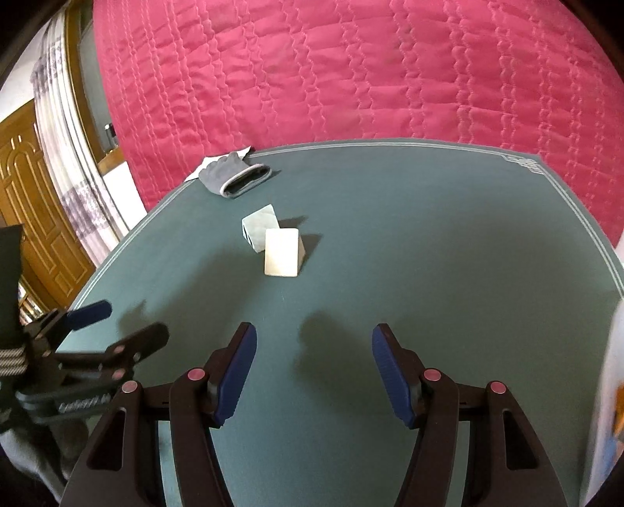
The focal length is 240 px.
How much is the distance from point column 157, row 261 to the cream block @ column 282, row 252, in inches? Looks like 7.3 inches.
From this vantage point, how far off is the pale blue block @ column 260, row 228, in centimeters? 21.2 centimeters, roughly.
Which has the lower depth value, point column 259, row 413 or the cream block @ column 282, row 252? That's point column 259, row 413.
